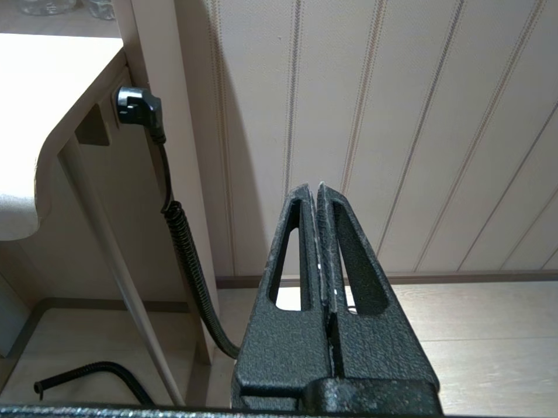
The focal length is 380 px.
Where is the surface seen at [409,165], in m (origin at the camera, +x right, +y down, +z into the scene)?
(0.267, -0.089, 0.768)

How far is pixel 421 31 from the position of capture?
57.7cm

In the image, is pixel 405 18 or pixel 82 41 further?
pixel 405 18

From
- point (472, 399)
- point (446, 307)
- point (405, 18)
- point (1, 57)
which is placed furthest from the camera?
point (446, 307)

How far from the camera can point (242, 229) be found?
2.938 feet

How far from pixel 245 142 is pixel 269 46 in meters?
0.18

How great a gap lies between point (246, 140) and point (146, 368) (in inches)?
25.24

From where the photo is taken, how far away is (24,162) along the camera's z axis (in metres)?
0.24

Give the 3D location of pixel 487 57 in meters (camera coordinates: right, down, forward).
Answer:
(0.339, -0.246, 0.607)

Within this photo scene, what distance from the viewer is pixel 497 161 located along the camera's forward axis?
76.6 centimetres

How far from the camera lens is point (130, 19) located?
0.35 metres

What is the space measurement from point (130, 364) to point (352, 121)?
797mm

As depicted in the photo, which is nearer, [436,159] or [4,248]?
[436,159]

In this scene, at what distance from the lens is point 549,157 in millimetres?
761

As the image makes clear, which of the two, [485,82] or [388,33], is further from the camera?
[485,82]

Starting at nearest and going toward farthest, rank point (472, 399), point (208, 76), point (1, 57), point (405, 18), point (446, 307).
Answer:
point (1, 57), point (405, 18), point (208, 76), point (472, 399), point (446, 307)

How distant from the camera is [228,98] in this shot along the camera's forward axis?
25.48 inches

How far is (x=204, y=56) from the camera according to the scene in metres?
0.59

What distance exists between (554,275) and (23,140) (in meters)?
1.28

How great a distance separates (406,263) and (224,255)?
48.6 centimetres

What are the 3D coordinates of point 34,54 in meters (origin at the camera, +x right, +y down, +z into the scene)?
(-0.218, -0.138, 0.337)

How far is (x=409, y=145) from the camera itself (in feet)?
2.40

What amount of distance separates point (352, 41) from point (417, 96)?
15.9cm
